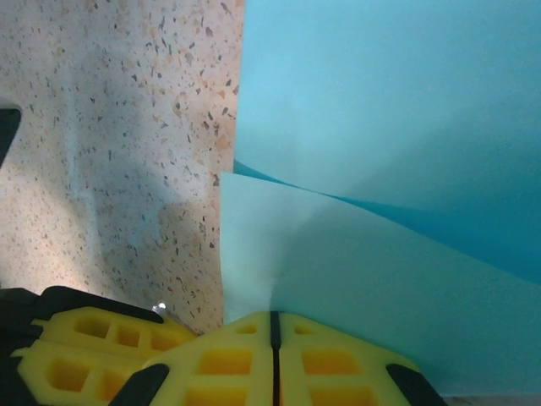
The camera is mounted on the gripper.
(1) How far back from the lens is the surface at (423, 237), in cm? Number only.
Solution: 6.3
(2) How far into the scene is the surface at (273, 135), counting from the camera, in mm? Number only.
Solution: 81
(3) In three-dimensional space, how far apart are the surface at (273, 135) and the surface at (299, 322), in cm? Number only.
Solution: 4.6
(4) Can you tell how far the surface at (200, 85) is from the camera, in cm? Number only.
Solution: 9.2
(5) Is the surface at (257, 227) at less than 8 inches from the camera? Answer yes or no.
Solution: yes
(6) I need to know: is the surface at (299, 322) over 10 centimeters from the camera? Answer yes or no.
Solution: no
